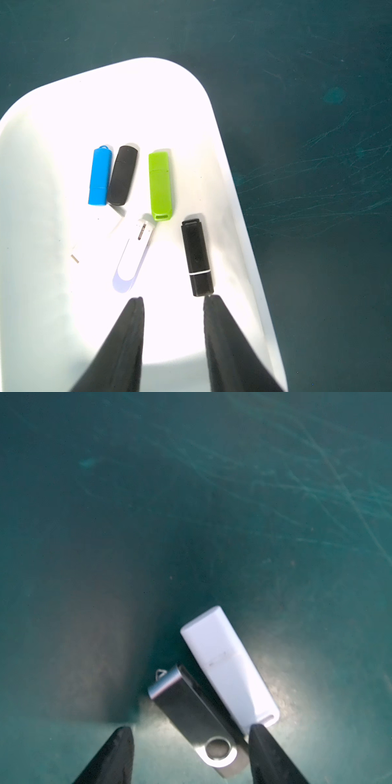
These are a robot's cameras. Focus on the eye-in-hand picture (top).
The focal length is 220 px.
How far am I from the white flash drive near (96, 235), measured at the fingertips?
My estimate: 5.3 inches.
